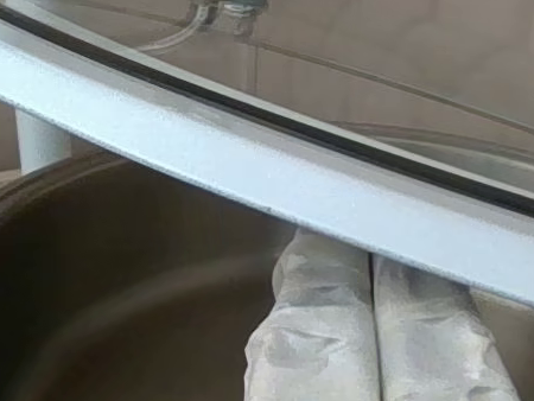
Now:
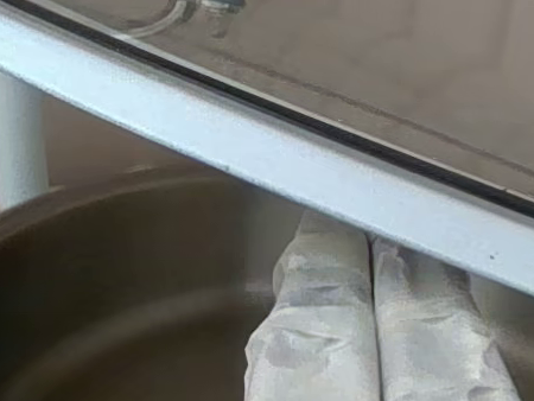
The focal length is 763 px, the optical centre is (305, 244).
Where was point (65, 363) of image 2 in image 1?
[94, 329]
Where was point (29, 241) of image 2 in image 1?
[57, 204]
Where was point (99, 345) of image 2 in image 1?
[126, 312]
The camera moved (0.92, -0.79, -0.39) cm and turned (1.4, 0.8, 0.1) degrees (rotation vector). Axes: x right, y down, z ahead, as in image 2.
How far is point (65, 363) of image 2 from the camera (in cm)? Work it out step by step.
Same point in image 1: (94, 329)
Lens distortion: small
Without the rotation = (94, 329) rotated by (-1.4, -0.8, -0.1) degrees = (82, 349)
Shift in x = 82 - 65 = 17 px
Pixels from centre = 82 - 305 = -223 px
Depth = (focal length · move right - pixels from centre · move ahead) / shift = (763 · 0.92 - (-223) · (-0.39)) / 17 = (701.96 - 86.97) / 17 = 614.99 / 17 = 36.2 cm
